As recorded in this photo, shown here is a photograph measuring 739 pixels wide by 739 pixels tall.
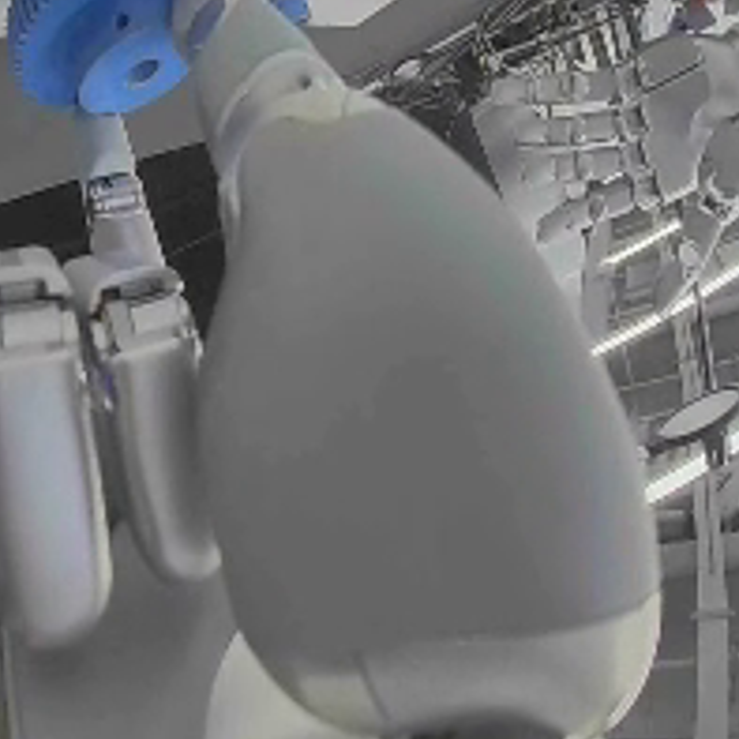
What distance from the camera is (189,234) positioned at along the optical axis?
0.848 meters

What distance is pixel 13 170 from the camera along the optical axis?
0.273 metres

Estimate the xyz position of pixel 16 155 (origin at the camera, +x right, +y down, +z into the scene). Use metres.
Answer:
(-0.218, -0.098, 0.250)

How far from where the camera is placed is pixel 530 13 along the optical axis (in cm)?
63.5

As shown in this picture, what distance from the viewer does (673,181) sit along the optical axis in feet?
1.009

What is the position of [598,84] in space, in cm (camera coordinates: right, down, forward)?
(16.7, -14.8, 31.8)

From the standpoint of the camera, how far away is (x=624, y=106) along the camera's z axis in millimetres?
313

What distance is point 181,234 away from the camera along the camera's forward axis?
0.835 metres

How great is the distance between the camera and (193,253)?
0.854 metres

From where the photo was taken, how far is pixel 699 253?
0.280m

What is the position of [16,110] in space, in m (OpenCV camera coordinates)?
(-0.172, -0.094, 0.192)

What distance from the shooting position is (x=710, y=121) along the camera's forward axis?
0.287 metres
